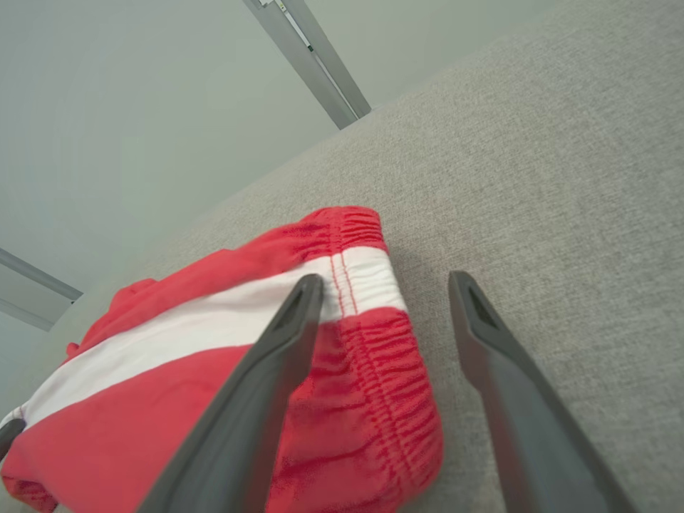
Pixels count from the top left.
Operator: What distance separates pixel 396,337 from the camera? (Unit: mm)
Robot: 105mm
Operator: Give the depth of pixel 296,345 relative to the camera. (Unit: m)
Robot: 0.086m
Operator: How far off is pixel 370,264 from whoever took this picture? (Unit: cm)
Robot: 12.0cm
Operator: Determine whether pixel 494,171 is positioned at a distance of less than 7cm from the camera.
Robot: no
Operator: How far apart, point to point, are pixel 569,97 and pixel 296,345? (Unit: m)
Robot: 0.178m
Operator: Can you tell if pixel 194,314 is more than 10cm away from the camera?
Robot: yes
